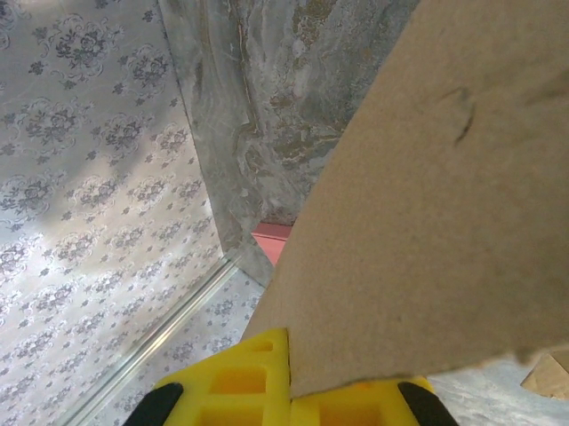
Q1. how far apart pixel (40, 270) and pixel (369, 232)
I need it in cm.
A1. 50.6 cm

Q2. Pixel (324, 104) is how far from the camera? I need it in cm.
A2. 32.0 cm

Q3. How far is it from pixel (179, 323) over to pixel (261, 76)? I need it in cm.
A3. 63.4 cm

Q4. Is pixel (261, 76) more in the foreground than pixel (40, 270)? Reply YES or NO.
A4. YES

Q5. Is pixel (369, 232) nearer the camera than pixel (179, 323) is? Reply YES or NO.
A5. YES

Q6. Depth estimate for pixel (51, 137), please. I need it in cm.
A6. 36.7 cm

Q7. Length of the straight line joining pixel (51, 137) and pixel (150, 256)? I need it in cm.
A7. 30.1 cm

